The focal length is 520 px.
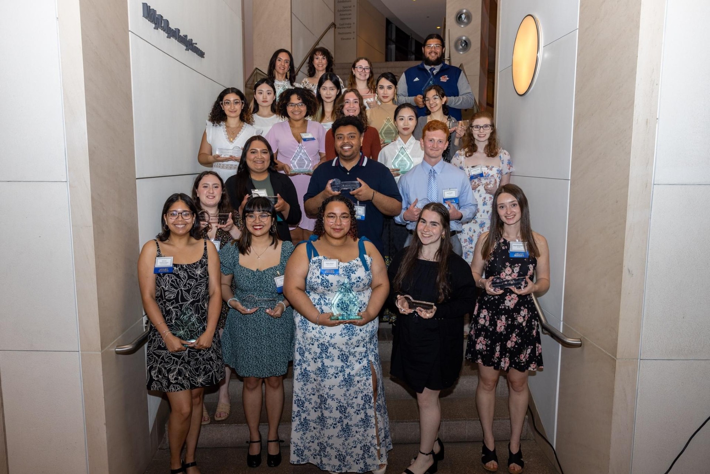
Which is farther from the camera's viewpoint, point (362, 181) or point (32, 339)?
point (362, 181)

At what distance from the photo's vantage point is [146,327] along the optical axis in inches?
143

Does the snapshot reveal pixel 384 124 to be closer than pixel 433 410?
No

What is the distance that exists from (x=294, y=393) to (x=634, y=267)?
7.15 ft

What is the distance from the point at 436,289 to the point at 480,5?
9.44 metres

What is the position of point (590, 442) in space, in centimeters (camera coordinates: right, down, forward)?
(143, 125, 318)

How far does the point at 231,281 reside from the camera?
3.60m

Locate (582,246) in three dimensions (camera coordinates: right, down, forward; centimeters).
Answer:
(144, 6, 331)

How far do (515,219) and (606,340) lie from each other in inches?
36.4

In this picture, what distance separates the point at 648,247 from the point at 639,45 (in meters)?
1.06

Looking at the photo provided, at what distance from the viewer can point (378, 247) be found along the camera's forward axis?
13.0 feet

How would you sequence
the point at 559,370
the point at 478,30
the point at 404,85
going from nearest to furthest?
the point at 559,370 → the point at 404,85 → the point at 478,30

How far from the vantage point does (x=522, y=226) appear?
138 inches

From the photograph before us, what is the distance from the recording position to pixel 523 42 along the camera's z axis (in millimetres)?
4426

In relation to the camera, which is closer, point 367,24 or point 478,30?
point 478,30

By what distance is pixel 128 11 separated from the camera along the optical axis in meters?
3.43

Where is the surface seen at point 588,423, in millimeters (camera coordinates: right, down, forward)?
(1428, 1137, 3197)

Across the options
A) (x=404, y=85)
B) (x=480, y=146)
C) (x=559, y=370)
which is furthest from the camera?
(x=404, y=85)

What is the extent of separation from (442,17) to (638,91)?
1707 centimetres

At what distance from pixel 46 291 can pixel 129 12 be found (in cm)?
186

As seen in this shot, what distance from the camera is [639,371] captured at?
293 centimetres

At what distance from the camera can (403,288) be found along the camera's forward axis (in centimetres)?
337

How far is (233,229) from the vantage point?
3.94 metres
